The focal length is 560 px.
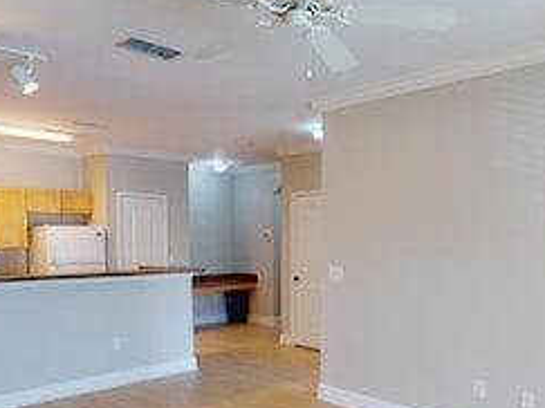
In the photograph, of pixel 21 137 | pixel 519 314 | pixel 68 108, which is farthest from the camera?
pixel 21 137

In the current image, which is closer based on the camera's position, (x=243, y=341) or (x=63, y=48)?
(x=63, y=48)

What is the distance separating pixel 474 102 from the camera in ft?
12.4

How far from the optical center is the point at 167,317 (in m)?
5.84

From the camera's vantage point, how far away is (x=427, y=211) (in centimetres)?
403

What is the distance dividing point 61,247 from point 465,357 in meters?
5.14

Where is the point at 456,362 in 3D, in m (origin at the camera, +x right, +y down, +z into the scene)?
(1.32, 1.13, 3.76)

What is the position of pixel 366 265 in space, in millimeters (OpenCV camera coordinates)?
(783, 514, 4445)

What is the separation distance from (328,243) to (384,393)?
134 centimetres

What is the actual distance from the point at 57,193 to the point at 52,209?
0.20m

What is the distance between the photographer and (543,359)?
10.7 ft

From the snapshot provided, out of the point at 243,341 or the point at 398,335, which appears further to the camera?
the point at 243,341

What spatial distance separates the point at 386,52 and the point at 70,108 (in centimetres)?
301

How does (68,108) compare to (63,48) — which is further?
(68,108)

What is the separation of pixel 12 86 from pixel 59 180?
10.3 ft

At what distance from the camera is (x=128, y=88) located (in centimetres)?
455

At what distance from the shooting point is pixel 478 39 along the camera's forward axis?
332cm

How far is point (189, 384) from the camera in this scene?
533cm

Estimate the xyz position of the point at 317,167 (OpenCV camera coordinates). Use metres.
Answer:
(0.60, -0.42, 7.02)

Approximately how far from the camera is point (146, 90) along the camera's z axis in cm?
459

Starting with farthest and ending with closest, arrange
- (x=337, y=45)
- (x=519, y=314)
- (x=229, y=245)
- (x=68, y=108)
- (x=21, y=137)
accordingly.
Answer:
(x=229, y=245) > (x=21, y=137) > (x=68, y=108) > (x=519, y=314) > (x=337, y=45)

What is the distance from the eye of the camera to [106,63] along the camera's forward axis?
3962 mm

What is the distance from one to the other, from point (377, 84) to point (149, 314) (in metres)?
3.21
